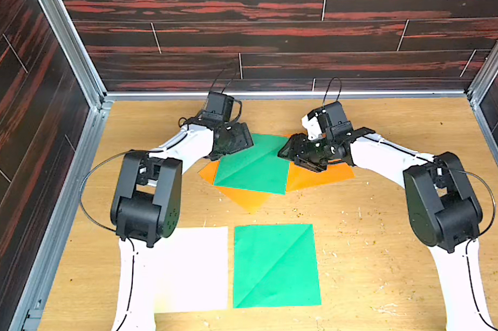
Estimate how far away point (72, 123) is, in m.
1.142
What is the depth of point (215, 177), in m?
1.038
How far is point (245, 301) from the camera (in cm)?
84.5
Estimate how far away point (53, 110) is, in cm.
103.5
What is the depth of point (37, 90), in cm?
95.5
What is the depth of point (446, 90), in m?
1.280
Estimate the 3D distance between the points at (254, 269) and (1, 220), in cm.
54.7
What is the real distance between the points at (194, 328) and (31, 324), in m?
0.350
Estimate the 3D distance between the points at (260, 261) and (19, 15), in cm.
77.6
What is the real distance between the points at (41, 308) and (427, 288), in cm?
83.5
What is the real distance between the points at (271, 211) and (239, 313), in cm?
25.0
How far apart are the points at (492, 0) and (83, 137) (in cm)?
119.6
